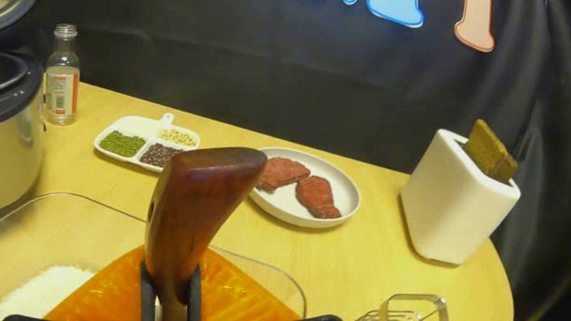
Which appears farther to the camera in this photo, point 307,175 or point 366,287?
point 307,175

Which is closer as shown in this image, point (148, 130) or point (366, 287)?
point (366, 287)

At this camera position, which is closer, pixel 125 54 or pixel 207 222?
pixel 207 222

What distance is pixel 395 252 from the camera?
0.423 m

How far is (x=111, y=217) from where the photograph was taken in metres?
0.309

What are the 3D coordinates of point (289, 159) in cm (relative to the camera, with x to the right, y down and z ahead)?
(0.8, -0.3, 55.2)

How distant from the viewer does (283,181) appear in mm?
480

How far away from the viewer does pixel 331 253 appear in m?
0.387

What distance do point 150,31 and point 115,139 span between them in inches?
13.81

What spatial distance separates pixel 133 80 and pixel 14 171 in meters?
0.537

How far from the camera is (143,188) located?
378 mm

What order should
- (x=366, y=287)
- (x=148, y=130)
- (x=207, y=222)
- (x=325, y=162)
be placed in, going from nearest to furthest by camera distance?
(x=207, y=222) < (x=366, y=287) < (x=148, y=130) < (x=325, y=162)

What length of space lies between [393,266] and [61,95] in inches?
24.23

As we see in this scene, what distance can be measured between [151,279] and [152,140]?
0.428 m

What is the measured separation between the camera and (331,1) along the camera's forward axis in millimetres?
621

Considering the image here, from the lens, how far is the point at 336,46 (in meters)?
0.677

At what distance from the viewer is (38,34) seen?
0.843ft

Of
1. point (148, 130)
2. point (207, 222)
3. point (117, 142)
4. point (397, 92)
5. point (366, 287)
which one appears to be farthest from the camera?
point (397, 92)

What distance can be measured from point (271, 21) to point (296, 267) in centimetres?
57.8

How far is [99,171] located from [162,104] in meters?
0.322

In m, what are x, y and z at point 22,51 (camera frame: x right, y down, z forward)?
(-0.338, -0.162, 0.257)

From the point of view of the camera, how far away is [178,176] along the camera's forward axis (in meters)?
0.075

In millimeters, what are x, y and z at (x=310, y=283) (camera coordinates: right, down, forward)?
(42, 163, 330)
